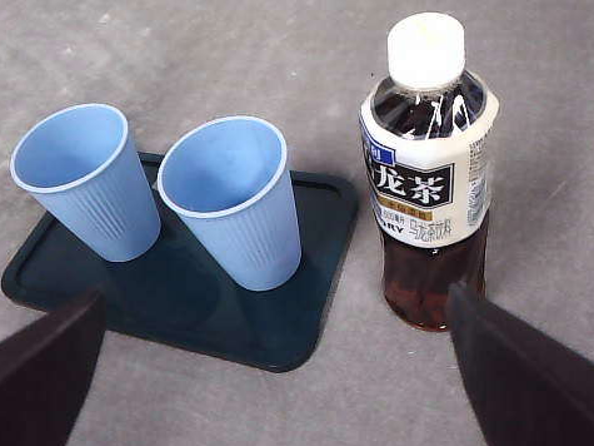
### What's the horizontal offset of the bottle at pixel 429,114 from the tool tip in this view?
2.5 inches to the right, approximately.

### From what the wrist cam shows, up or down to be dead-on the white cap?
Move up in the image.

### lateral offset of the blue cup at pixel 75,160 from the gripper fingers?
That's 6.0 inches to the left.

